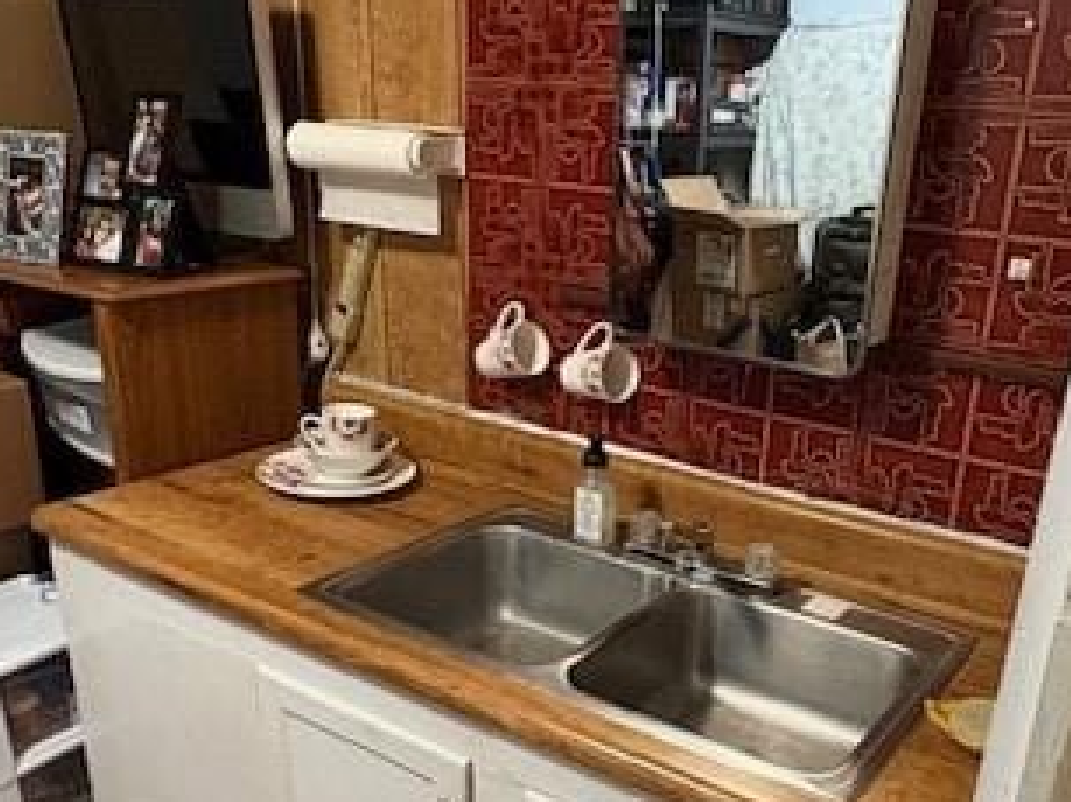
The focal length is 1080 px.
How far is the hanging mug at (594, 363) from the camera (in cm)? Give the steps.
Opposite edges: (603, 321), (603, 405)
True span ≈ 12.6 cm
Span in the image = 405 - 321 = 84 px
Depth = focal length · true span / span in the image = 1080 · 12.6 / 84 = 162.0 cm
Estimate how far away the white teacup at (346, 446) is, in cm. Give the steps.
Opposite edges: (297, 442), (395, 442)
True span ≈ 15.5 cm
Span in the image = 395 - 297 = 98 px
Depth = focal length · true span / span in the image = 1080 · 15.5 / 98 = 170.8 cm
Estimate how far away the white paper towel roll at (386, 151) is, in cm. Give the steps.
Opposite edges: (285, 145), (465, 151)
True span ≈ 28.0 cm
Span in the image = √((465 - 285)² + (151 - 145)²) = 180 px
Depth = focal length · true span / span in the image = 1080 · 28.0 / 180 = 168.0 cm
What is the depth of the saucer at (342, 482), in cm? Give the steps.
Opposite edges: (255, 473), (418, 481)
True span ≈ 25.8 cm
Span in the image = √((418 - 255)² + (481 - 473)²) = 163 px
Depth = focal length · true span / span in the image = 1080 · 25.8 / 163 = 170.9 cm
